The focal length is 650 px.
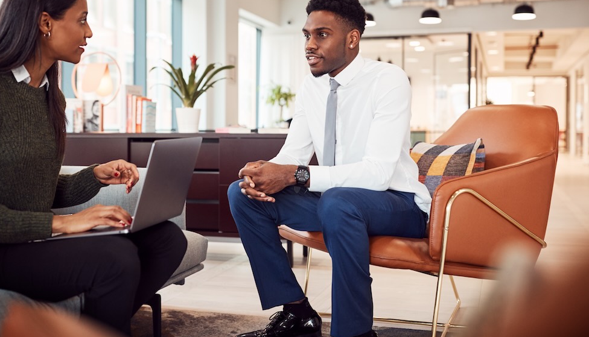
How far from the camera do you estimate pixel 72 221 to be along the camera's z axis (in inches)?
59.8

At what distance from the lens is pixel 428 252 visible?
81.3 inches

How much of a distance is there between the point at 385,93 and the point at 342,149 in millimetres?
278

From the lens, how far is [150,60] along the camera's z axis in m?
8.22

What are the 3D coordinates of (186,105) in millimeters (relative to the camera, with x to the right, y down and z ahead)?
(-730, -427, 4341)

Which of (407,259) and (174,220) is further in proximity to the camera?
(174,220)

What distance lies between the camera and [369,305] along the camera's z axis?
204 cm

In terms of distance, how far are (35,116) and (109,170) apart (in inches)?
12.1

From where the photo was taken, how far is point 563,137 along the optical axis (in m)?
26.5

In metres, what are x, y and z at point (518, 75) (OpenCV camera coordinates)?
(8.53, -3.56, 24.75)

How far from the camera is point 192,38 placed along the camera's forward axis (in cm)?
882

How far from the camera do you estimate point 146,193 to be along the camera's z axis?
5.42 ft

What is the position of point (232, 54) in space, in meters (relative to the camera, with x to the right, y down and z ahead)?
(-0.89, -1.63, 9.20)

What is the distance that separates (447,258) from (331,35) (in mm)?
925

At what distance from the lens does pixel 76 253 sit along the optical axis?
4.87 feet

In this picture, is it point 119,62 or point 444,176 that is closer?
point 444,176

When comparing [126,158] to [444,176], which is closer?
[444,176]

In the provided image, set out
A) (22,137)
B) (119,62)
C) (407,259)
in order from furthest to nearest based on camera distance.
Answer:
(119,62)
(407,259)
(22,137)

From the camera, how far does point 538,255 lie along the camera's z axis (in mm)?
2099

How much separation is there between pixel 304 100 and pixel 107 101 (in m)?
2.76

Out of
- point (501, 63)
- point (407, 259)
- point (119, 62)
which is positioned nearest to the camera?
point (407, 259)

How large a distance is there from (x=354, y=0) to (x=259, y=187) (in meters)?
0.84

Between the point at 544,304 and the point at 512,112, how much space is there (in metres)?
2.43
